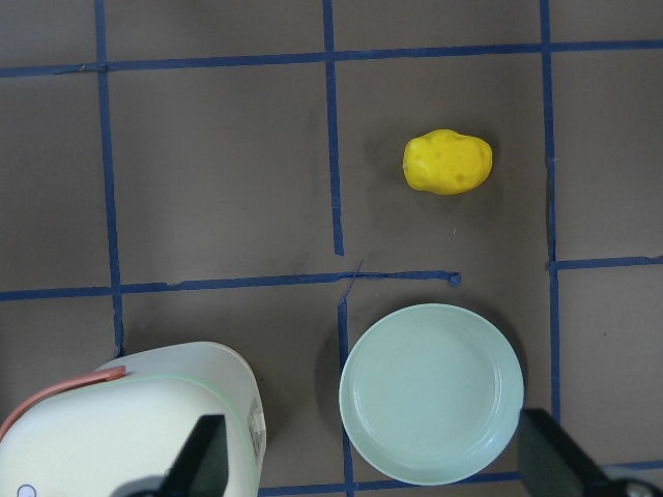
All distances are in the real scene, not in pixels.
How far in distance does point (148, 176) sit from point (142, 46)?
5.52 inches

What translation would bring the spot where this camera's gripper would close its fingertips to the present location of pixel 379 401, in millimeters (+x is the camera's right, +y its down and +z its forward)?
(40, 113, 378)

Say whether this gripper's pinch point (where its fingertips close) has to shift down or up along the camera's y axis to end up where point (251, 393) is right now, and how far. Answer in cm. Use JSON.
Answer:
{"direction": "down", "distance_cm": 8.3}

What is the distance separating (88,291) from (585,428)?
0.58 metres

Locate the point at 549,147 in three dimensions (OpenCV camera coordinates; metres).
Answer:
(0.241, -0.113, 0.537)

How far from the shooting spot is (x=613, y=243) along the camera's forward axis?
545 millimetres

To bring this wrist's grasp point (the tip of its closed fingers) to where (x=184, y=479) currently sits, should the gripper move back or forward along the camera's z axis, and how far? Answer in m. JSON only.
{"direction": "back", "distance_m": 0.049}

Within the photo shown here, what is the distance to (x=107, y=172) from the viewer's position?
522 mm

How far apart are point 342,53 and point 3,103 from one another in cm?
37.0

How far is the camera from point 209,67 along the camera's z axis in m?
0.52

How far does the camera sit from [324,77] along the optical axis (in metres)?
0.53

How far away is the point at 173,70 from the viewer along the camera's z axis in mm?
521

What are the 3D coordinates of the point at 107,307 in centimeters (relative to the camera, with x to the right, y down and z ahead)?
(-25.0, 6.5, 53.2)

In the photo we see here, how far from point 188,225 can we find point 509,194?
35.8 centimetres

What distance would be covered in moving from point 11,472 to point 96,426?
2.77 inches

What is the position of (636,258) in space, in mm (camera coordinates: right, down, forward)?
(345, 11, 547)

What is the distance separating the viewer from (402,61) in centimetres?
52.8

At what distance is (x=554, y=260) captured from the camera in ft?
1.79

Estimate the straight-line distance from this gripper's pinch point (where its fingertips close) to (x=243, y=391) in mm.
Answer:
305

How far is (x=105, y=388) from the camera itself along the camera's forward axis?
37.4 cm

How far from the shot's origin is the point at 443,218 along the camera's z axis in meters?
0.54

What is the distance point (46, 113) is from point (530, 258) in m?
0.56
